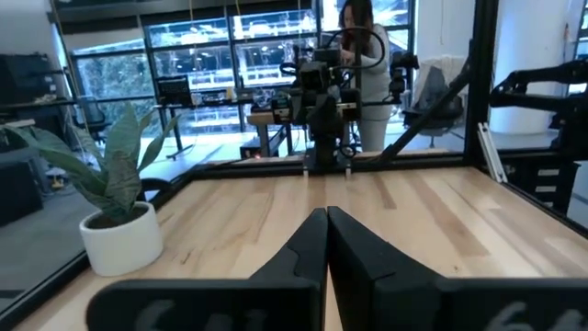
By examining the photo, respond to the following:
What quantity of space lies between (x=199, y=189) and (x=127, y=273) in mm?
320

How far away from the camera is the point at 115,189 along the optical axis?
403mm

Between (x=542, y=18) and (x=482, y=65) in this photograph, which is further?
(x=542, y=18)

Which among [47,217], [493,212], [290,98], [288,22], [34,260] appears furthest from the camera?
[288,22]

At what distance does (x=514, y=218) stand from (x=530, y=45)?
3348 millimetres

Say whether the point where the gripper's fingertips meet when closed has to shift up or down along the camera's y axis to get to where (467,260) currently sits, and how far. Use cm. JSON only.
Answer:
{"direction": "down", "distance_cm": 10.1}

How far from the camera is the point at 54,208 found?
2861 mm

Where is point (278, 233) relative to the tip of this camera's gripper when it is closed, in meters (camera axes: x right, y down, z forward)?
(-0.039, 0.088, 0.383)

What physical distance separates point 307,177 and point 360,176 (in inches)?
5.12

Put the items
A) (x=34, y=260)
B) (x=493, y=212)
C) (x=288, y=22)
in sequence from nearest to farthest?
(x=493, y=212), (x=34, y=260), (x=288, y=22)

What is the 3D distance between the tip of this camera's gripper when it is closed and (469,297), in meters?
0.07

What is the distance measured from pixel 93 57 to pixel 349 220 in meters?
4.70

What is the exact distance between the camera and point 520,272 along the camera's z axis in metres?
0.36

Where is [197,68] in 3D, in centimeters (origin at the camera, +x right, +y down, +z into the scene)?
(-123.3, -124.4, 367.3)

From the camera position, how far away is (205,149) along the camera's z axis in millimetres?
3717

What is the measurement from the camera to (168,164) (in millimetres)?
3273

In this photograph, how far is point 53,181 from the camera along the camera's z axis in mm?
3193

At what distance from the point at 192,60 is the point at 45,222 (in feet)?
7.52

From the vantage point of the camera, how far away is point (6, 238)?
2.34 m

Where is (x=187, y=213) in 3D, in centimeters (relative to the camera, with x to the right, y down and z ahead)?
(-21.7, 9.0, 59.3)

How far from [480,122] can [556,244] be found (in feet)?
1.32

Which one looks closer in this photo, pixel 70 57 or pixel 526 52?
pixel 526 52

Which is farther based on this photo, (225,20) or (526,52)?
(225,20)

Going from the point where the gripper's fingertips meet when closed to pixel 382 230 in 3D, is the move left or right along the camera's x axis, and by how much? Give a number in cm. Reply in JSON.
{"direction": "right", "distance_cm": 12.8}

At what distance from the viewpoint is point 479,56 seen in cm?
69.4

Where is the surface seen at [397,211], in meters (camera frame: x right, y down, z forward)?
(0.180, 0.077, 0.532)

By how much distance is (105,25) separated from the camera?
11.908ft
